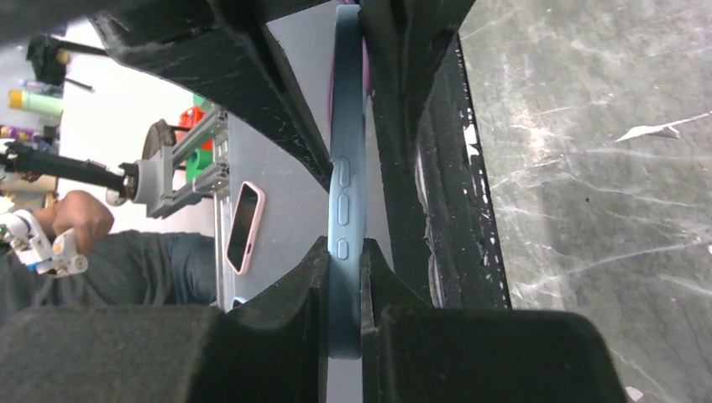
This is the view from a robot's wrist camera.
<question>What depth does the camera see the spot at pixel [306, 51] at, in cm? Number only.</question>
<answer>54.9</answer>
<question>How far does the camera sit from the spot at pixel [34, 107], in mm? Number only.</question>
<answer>1959</answer>
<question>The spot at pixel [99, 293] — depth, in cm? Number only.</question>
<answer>87.4</answer>
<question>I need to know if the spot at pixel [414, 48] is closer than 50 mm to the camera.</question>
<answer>No</answer>
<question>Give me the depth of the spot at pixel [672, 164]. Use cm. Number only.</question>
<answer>23.7</answer>
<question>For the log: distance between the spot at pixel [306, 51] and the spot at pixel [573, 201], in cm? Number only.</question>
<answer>43.1</answer>
